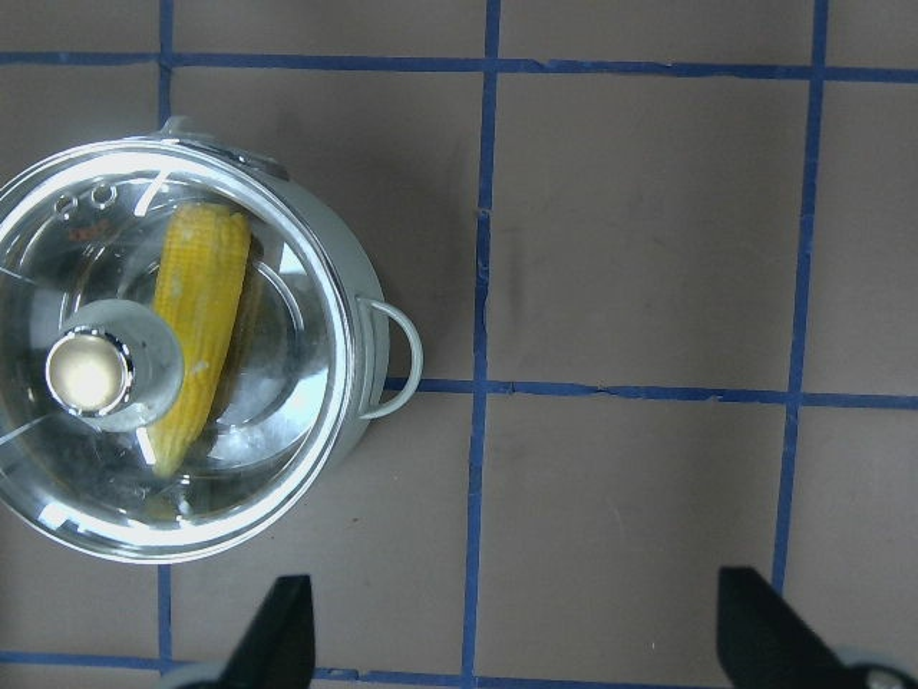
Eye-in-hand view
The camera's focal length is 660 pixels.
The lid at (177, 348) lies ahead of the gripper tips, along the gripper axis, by 19.7 cm.
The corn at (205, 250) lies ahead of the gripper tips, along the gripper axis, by 26.0 cm.
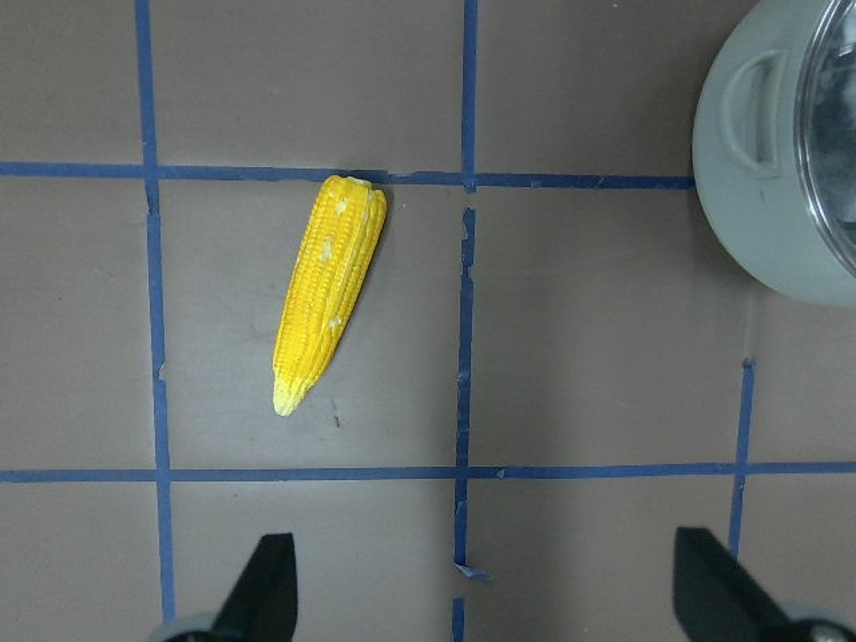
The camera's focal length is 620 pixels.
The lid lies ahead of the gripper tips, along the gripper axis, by 21.8 cm.
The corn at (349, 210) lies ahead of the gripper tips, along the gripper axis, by 28.9 cm.
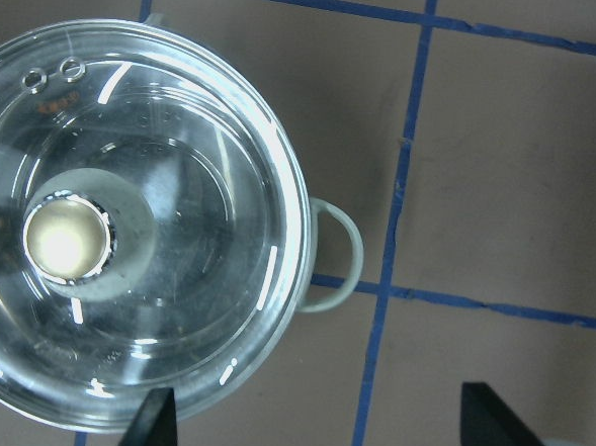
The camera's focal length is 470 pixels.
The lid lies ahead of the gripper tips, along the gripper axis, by 8.9 cm.
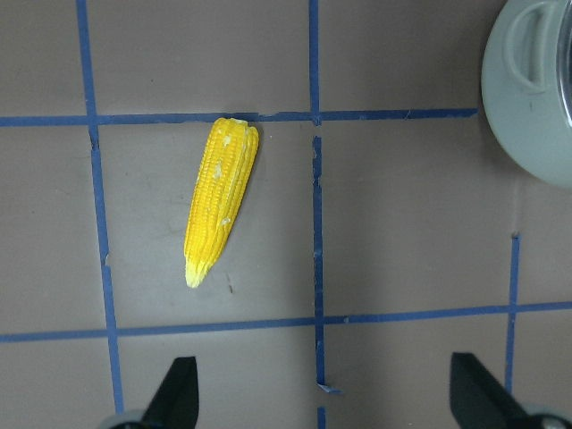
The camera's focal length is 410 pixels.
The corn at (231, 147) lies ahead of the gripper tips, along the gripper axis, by 25.0 cm.
